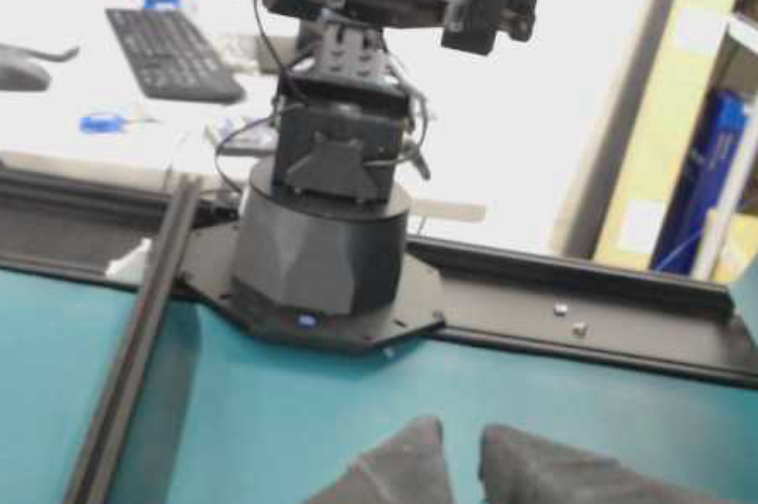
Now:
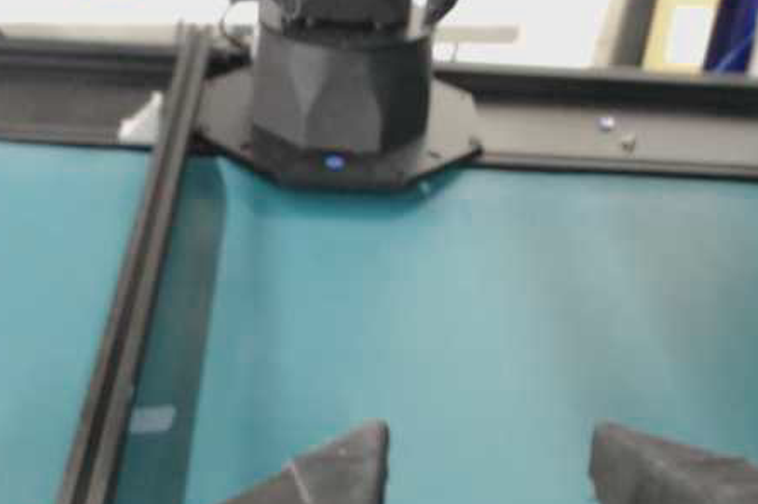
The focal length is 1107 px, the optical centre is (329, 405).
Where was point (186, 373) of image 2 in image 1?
out of view
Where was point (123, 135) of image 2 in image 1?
[110, 273]
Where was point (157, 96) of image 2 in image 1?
[146, 240]
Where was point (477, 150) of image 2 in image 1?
[440, 323]
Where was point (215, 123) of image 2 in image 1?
[197, 271]
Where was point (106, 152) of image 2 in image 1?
[92, 288]
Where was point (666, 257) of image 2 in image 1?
[609, 442]
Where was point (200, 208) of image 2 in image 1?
[175, 352]
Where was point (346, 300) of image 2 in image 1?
[307, 453]
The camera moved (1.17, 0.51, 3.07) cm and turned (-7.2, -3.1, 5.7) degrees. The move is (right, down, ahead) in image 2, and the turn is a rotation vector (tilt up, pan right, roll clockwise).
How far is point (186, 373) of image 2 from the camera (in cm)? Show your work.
Same point in image 1: out of view, so can't triangulate
Depth by eye ~ 58.2 cm
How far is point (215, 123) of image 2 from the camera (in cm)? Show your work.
Same point in image 1: (197, 271)
Lens distortion: small
Without the rotation = (197, 271) rotated by (7.2, 3.1, -5.7) degrees = (235, 139)
Parallax in x = 235 - 215 = 20 px
Pixels from centre = 235 - 329 = -94 px
Depth = (focal length * move right - pixels from centre * move ahead) / parallax = (1107 * 1.17 - (-94) * 3.07) / 20 = (1295.19 - (-288.58)) / 20 = 1583.77 / 20 = 79.2 cm
